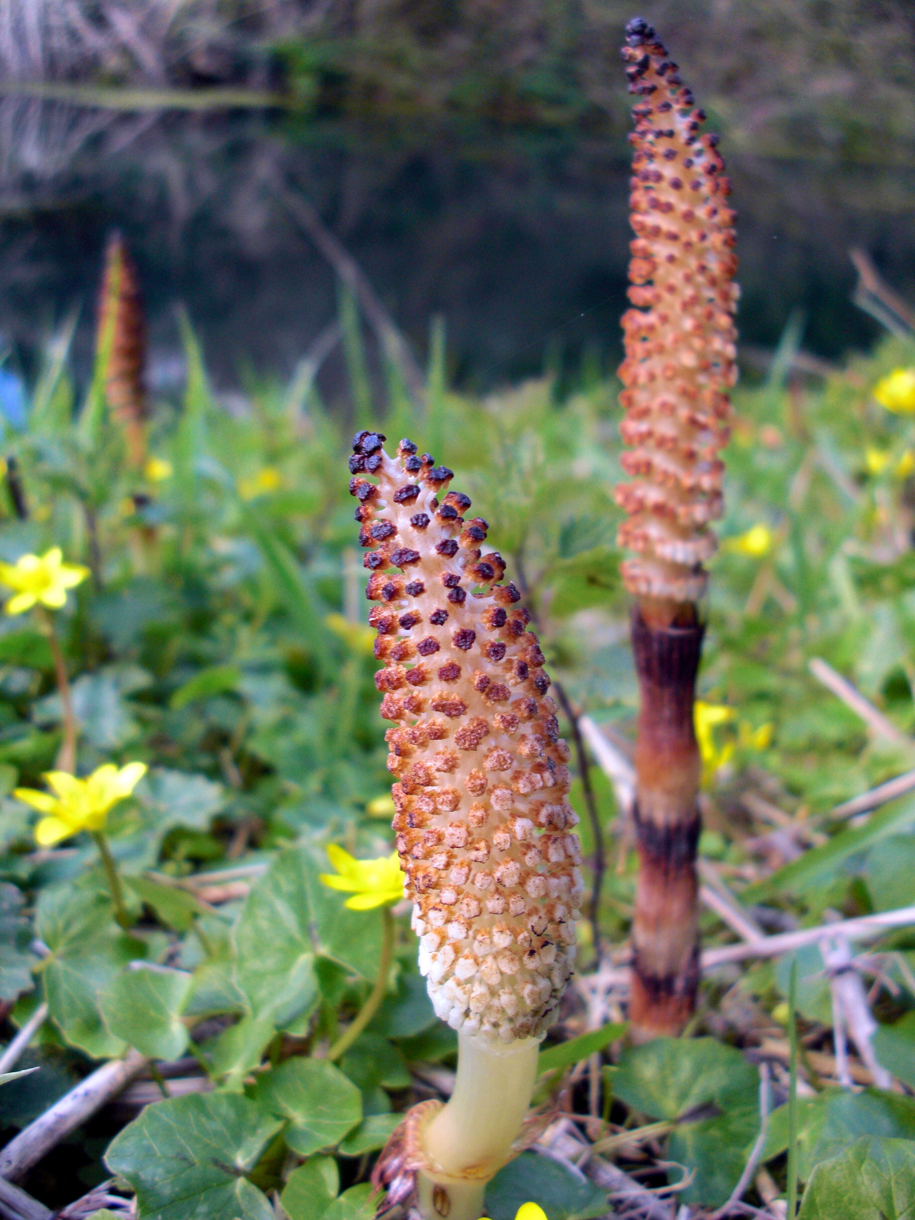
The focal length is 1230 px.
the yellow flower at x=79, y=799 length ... 0.023 m.
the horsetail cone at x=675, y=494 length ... 0.170 m.
